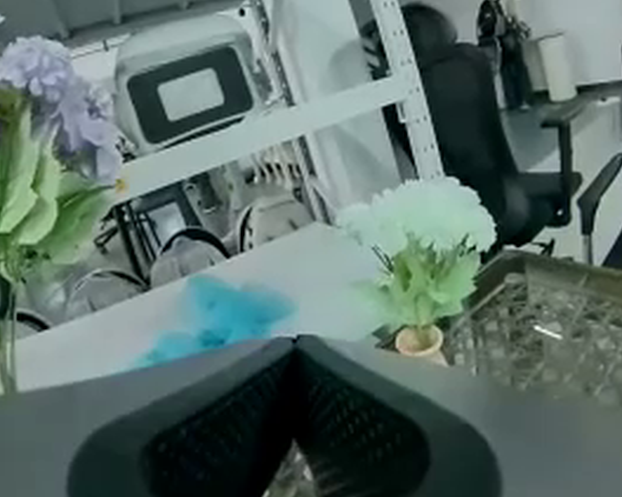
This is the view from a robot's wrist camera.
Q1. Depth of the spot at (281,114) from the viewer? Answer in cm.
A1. I'd estimate 53.9 centimeters.

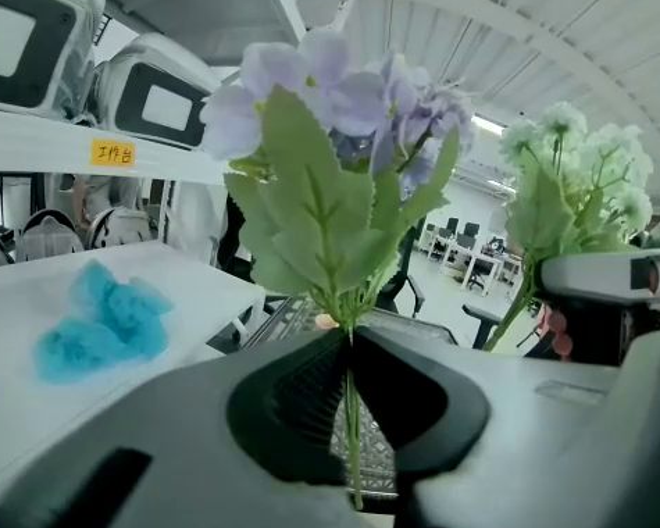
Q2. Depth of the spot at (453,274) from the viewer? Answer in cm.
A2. I'd estimate 391.2 centimeters.

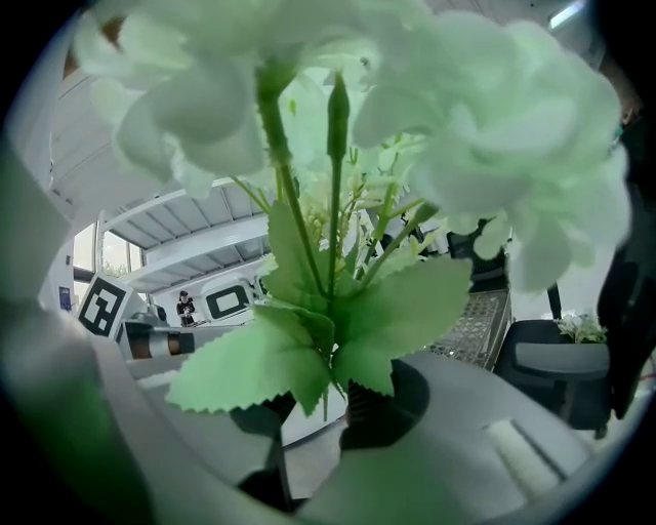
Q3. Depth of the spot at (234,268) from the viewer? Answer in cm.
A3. I'd estimate 128.4 centimeters.

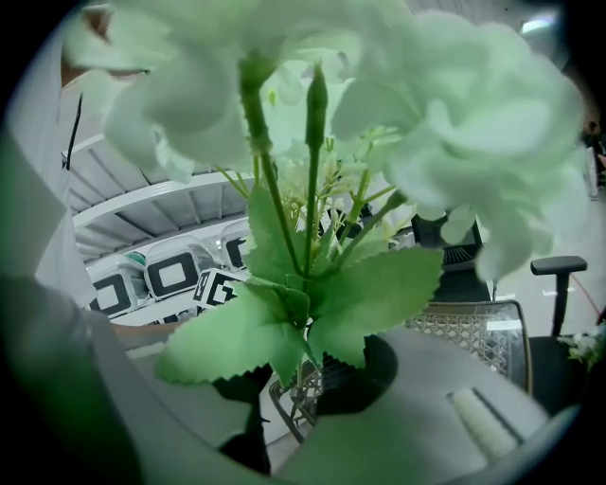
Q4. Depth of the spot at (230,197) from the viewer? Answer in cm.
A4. I'd estimate 76.6 centimeters.

